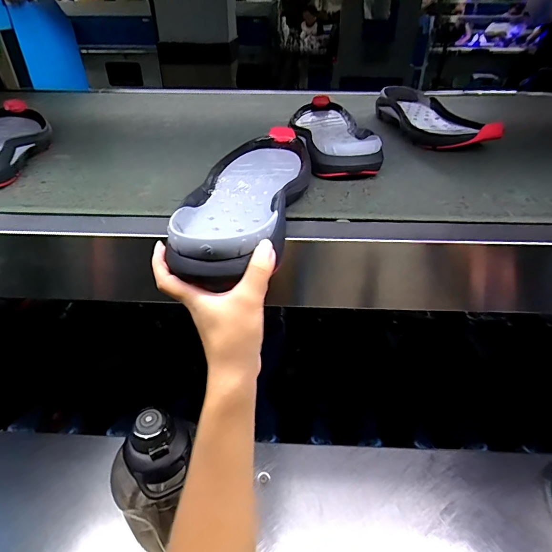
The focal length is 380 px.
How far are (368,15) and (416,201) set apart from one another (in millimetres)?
2310

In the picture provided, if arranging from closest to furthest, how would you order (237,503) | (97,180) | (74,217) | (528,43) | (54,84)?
(237,503) → (74,217) → (97,180) → (54,84) → (528,43)

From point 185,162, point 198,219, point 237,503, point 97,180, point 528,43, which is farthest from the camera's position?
point 528,43

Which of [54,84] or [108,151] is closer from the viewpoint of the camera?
[108,151]

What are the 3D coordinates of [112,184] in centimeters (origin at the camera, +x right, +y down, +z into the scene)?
(-22.3, -12.5, 52.1)

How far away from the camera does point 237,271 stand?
0.995ft

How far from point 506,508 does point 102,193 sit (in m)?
0.736

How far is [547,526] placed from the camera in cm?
54.8

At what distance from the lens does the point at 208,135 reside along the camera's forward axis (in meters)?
0.701

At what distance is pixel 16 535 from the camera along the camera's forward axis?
54.8cm

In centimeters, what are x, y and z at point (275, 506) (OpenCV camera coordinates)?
(0.0, 35.3, 58.6)

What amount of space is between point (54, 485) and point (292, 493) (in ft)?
1.232

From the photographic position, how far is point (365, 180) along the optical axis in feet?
1.730

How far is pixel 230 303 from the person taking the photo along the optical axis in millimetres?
292

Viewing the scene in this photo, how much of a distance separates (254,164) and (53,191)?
268 millimetres

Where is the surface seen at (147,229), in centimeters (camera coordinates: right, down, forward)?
(-13.8, -5.0, 40.9)

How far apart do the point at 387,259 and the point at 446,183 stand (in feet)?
0.867

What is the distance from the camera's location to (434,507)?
0.578m

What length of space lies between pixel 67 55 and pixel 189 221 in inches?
40.65

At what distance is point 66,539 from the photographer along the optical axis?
0.545m

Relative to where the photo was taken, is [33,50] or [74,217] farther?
[33,50]

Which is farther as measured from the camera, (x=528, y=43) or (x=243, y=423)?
(x=528, y=43)

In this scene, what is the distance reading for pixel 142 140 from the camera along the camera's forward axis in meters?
0.687
